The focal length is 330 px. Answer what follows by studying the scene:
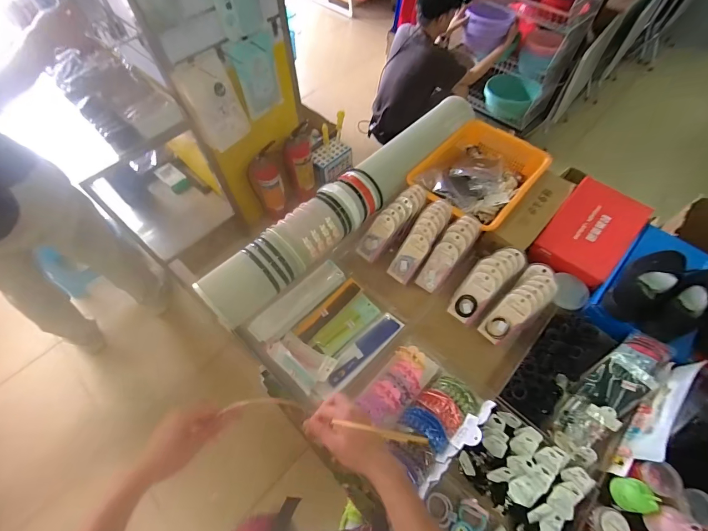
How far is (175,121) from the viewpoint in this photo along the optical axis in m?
1.254

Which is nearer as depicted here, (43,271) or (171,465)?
(171,465)

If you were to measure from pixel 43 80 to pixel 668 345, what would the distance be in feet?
6.994

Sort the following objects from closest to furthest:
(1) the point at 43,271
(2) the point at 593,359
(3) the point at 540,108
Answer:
(2) the point at 593,359
(1) the point at 43,271
(3) the point at 540,108

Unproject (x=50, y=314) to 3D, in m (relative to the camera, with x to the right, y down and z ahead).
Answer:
(-1.287, 0.207, 1.386)

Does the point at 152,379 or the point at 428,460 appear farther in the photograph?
the point at 152,379

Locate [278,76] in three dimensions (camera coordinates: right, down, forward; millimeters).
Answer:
(-340, -849, 1473)

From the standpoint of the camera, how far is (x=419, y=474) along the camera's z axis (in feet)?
2.088

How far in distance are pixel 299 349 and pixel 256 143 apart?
1.147 meters

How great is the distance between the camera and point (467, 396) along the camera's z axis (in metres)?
0.705

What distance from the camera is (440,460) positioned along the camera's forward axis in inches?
25.67

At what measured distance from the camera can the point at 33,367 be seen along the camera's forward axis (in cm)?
146.1

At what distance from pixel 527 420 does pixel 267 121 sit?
1513 millimetres

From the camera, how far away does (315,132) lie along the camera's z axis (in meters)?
2.260

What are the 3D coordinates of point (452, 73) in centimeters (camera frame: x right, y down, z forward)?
(57.4, -111.8, 190.4)

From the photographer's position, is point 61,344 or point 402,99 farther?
point 402,99

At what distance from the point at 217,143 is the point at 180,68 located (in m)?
0.295

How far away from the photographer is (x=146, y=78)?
3.949ft

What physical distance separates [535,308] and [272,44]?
4.698ft

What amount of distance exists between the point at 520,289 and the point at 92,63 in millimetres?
1854

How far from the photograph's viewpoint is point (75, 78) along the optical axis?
4.341 feet

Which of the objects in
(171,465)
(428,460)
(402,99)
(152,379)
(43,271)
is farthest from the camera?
(402,99)

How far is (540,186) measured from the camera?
0.958 metres
